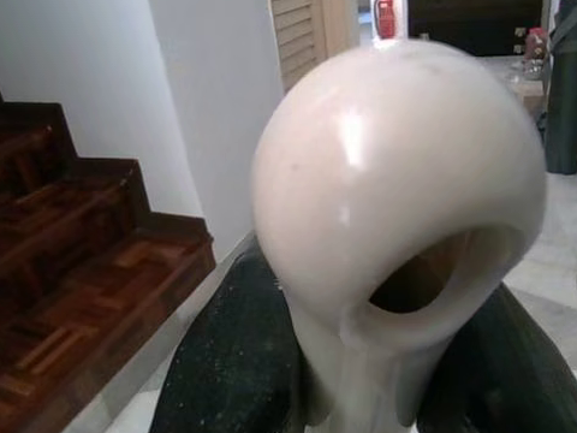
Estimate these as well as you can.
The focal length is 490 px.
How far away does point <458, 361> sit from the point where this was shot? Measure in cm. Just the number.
7.2

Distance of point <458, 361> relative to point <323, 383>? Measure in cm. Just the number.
2.2

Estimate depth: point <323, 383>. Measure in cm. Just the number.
6.6

